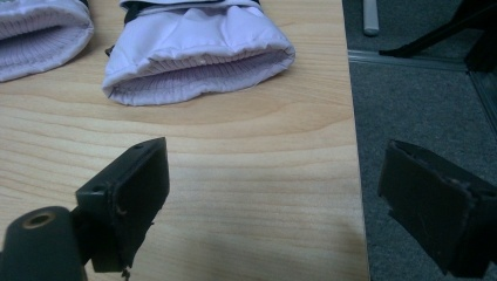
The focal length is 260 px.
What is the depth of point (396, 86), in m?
1.055
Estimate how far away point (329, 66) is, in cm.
18.0
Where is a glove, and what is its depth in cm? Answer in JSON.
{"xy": [197, 47], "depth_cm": 14.6}
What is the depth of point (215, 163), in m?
0.134
